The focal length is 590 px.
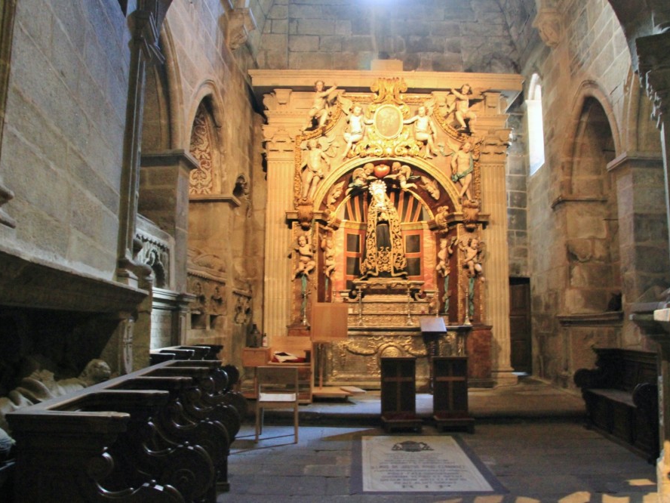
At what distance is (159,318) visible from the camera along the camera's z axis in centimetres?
635

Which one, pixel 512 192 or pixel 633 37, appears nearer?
pixel 633 37

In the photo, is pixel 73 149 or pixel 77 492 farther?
pixel 73 149

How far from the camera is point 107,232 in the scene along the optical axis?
3789 millimetres

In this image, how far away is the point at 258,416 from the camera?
5887mm

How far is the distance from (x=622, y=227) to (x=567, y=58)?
3.59 metres

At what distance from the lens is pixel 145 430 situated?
249 cm

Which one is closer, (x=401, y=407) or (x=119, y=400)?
(x=119, y=400)

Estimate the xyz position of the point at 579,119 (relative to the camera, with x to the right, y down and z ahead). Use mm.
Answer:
(4036, -2170, 9573)

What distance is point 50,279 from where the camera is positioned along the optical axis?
2.36 m

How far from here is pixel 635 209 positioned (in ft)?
24.9

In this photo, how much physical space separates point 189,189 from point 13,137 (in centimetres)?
715

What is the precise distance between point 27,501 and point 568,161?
964cm

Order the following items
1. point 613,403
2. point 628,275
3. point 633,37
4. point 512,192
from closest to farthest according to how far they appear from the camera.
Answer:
point 633,37 < point 613,403 < point 628,275 < point 512,192

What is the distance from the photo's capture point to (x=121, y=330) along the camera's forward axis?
3609mm

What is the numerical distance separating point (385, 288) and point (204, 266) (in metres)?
3.30

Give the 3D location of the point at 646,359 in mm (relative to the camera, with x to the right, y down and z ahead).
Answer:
(3274, 1128, 6078)

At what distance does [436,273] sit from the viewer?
1117cm

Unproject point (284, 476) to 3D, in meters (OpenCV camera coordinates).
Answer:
(-0.40, 1.78, 4.65)

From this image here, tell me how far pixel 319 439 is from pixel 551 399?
3985 millimetres

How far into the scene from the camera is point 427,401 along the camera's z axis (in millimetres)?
8346

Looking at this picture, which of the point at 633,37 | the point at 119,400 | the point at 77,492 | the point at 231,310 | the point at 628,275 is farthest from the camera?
the point at 231,310

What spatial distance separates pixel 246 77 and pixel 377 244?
160 inches
